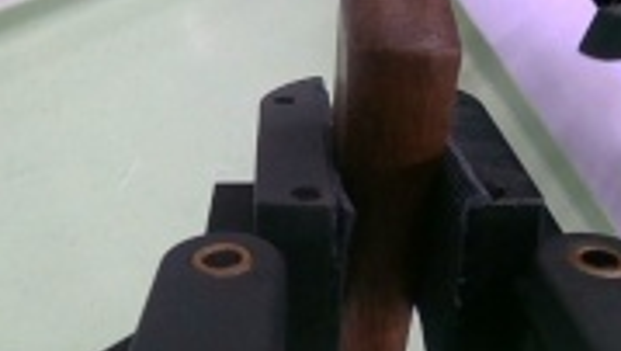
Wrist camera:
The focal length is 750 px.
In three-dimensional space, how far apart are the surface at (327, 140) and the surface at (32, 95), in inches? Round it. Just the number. 6
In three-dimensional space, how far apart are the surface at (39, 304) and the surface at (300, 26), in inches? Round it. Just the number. 7
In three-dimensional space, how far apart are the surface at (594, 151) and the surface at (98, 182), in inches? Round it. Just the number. 14
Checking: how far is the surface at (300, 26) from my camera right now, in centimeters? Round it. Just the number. 33
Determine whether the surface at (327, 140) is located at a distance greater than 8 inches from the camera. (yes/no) no
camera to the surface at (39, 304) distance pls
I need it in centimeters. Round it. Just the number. 20
